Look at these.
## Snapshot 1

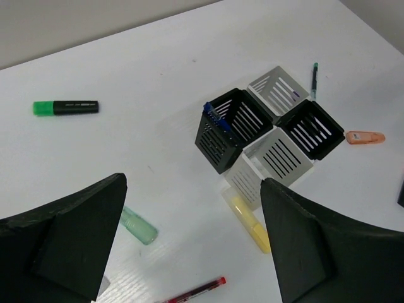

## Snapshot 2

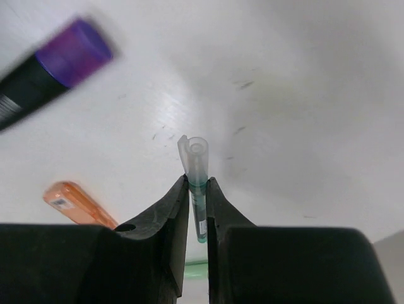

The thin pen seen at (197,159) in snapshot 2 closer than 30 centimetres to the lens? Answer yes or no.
yes

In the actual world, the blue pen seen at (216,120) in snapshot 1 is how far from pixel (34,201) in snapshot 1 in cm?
roughly 30.2 centimetres

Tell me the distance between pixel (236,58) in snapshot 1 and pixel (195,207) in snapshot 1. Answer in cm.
roughly 35.5 centimetres

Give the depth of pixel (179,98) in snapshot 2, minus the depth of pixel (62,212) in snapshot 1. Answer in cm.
8.2 centimetres

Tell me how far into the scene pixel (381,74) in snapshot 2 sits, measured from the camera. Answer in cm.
roughly 16.4 centimetres

